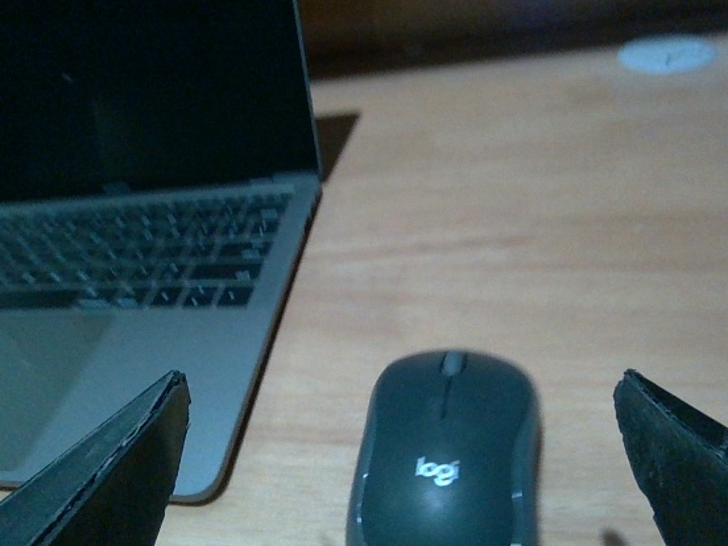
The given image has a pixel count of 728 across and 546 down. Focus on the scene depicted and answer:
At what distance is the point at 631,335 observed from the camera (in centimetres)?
22.0

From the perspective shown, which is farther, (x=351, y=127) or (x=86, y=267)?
(x=351, y=127)

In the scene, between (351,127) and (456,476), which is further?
(351,127)

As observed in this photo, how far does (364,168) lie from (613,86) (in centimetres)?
20.6

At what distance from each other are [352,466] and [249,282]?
112 millimetres

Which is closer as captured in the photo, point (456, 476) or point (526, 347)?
point (456, 476)

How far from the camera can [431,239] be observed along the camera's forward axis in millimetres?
294

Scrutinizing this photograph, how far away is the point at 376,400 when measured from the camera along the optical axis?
0.591 feet

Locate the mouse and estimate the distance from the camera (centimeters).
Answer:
(443, 470), 15.2 centimeters

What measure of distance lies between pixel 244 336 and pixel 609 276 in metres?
0.17

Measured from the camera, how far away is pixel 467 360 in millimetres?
180

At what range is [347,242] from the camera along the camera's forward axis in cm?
30.2

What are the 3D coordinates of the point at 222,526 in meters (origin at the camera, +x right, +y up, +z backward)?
(-0.049, -0.088, -0.180)

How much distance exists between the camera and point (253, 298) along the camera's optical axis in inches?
10.06

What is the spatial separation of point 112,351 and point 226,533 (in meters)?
0.11

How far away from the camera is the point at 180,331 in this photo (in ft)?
0.80

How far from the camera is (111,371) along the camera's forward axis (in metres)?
0.23

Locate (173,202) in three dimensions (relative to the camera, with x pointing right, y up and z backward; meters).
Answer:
(-0.126, 0.047, -0.345)
